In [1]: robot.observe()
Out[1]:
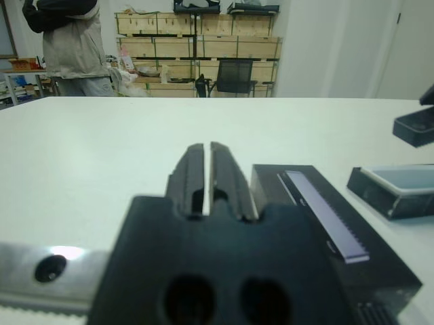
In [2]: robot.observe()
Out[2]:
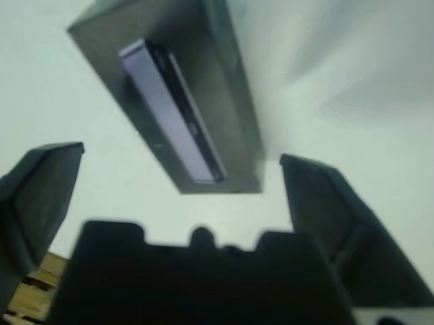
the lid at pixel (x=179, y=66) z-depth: 11cm
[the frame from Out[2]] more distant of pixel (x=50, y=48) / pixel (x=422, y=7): Pixel (x=50, y=48)
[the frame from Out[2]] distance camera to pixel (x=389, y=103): 14cm
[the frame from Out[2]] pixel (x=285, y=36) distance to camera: 12cm
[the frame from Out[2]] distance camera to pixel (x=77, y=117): 18cm
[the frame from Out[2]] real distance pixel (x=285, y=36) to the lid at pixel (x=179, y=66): 5cm
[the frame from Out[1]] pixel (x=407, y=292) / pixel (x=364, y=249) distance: 2cm
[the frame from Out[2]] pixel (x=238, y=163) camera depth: 15cm
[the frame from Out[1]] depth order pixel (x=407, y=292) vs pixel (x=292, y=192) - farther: Pixel (x=292, y=192)
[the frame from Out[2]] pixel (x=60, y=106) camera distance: 18cm
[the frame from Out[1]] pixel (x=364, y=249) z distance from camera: 9cm
